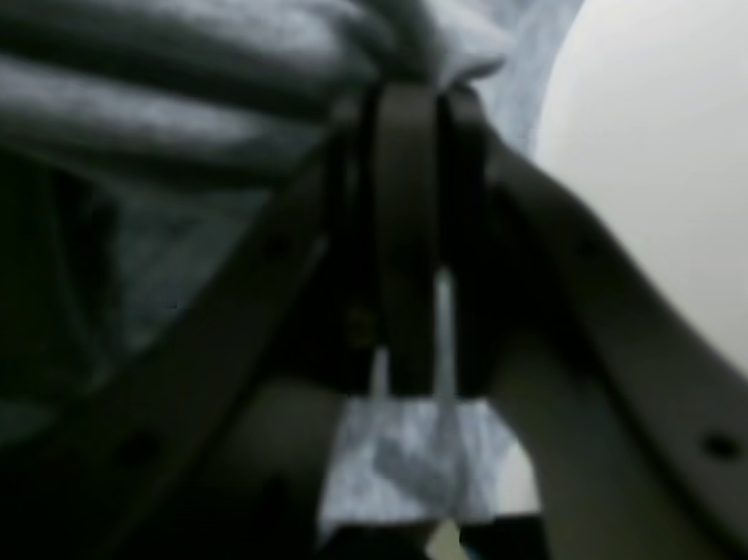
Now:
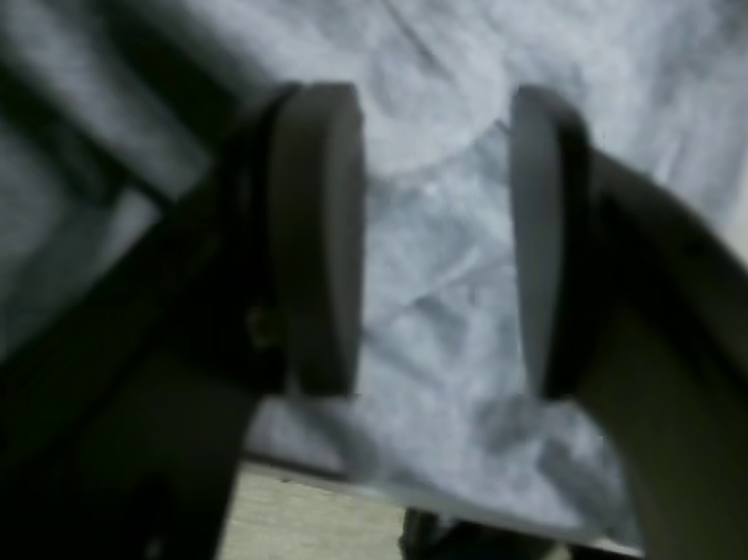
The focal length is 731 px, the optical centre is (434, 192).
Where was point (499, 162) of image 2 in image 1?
hidden
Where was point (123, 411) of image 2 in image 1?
on the gripper
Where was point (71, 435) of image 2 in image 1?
on the gripper
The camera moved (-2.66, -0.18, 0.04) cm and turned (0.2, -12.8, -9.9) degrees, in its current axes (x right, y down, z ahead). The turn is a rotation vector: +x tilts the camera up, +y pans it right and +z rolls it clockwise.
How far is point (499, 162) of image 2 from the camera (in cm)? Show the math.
In image 1: hidden, so can't triangulate
Depth by eye: about 22.5 cm
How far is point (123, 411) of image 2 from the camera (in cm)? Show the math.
In image 1: it moves with the camera, so can't triangulate
Depth by eye: about 6.4 cm
